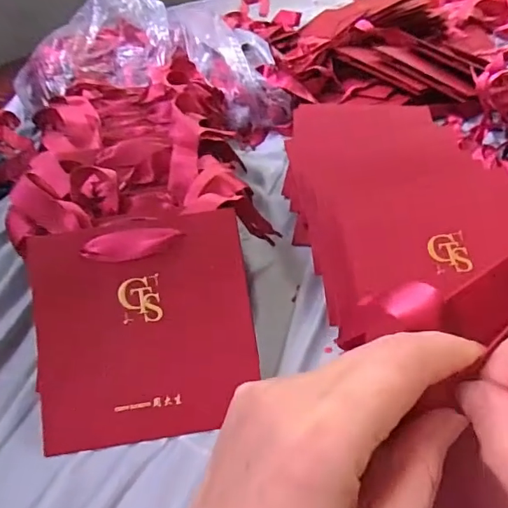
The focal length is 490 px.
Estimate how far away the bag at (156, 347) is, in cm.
32.0
